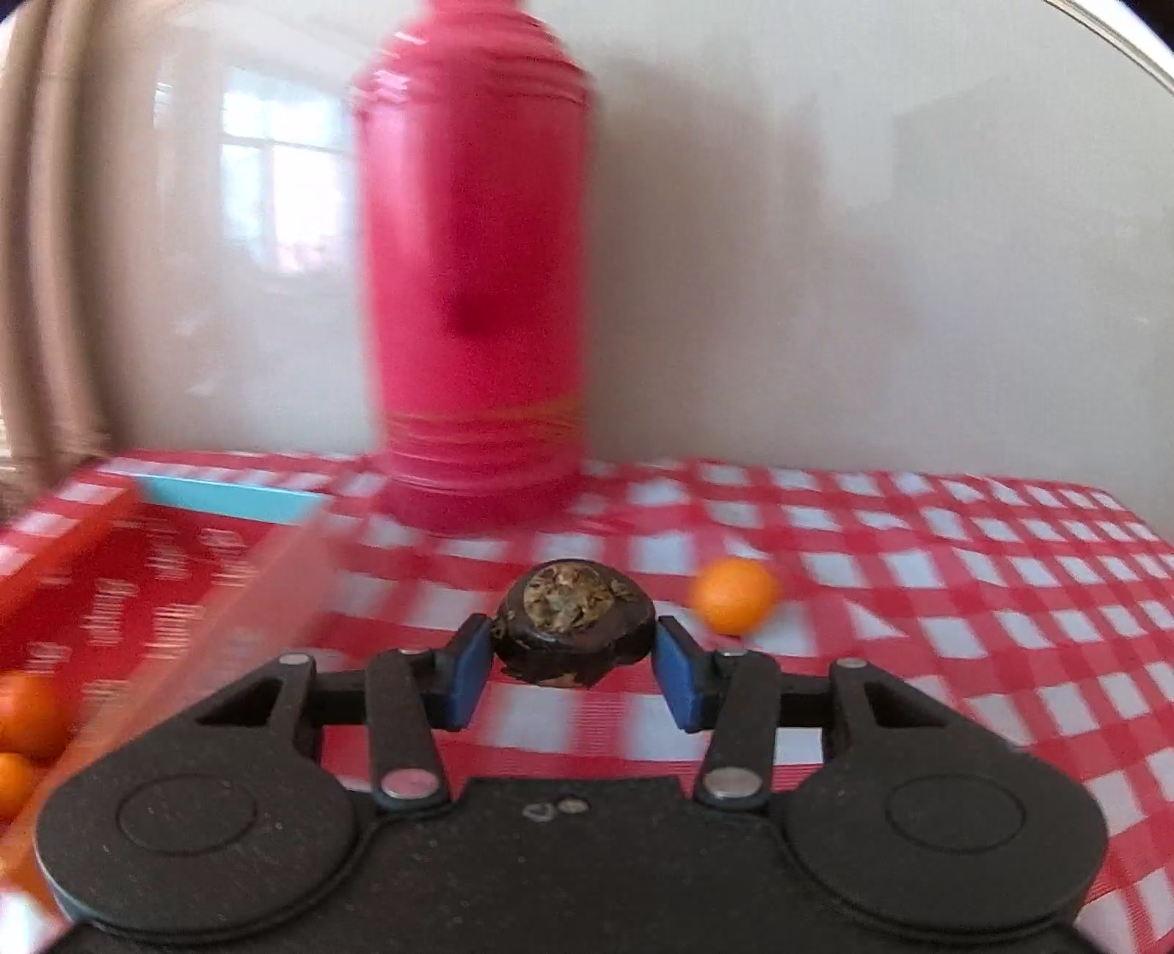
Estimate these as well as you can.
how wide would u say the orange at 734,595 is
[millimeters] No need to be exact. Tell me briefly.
41 mm
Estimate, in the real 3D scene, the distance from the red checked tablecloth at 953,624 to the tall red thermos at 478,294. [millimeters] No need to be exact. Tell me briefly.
Approximately 319 mm.
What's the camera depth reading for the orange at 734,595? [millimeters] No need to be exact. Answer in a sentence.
Its depth is about 244 mm.
